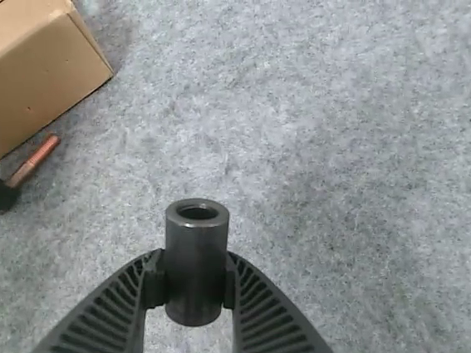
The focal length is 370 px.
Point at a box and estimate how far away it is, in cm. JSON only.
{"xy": [17, 91], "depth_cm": 27.0}
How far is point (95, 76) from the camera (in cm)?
29.7
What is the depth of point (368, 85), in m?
0.248
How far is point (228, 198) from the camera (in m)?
0.244
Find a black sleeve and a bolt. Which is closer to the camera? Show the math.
Black sleeve: at (196, 249), depth ≈ 11.8 cm
Bolt: at (33, 160), depth ≈ 28.7 cm
Depths: 11.8 < 28.7
Answer: black sleeve
